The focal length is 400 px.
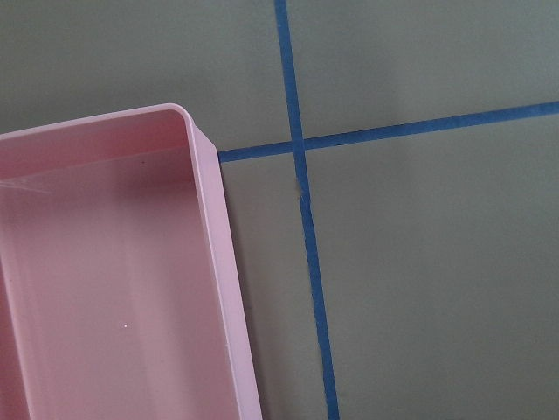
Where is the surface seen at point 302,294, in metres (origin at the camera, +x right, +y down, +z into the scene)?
(0.020, 0.077, 0.365)

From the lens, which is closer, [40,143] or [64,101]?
[40,143]

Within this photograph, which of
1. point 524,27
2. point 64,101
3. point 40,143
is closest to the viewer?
point 40,143

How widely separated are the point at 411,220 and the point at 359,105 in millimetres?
111

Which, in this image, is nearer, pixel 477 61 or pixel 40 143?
pixel 40 143

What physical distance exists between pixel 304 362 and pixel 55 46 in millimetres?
373

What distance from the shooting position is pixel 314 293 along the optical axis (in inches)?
14.35

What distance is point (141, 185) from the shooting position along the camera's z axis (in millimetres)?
371

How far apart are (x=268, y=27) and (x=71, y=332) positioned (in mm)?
336

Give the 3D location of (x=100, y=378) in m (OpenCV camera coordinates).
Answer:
(-0.170, 0.160, 0.381)

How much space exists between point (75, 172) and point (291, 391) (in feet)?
0.93

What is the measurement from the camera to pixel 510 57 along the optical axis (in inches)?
13.57

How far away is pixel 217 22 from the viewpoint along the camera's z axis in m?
0.36

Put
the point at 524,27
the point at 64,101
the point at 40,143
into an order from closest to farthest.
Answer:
1. the point at 40,143
2. the point at 524,27
3. the point at 64,101

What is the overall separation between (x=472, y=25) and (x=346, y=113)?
0.427 ft

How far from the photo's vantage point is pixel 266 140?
1.194 feet

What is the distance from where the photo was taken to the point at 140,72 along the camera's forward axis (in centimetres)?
37.1

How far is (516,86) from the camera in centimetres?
34.5

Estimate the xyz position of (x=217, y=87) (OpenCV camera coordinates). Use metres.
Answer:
(-0.058, -0.110, 0.366)

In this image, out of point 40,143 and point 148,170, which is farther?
point 148,170

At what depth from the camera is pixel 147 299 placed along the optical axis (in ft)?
1.23

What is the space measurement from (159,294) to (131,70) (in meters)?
0.21

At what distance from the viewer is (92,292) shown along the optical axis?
37.8 cm
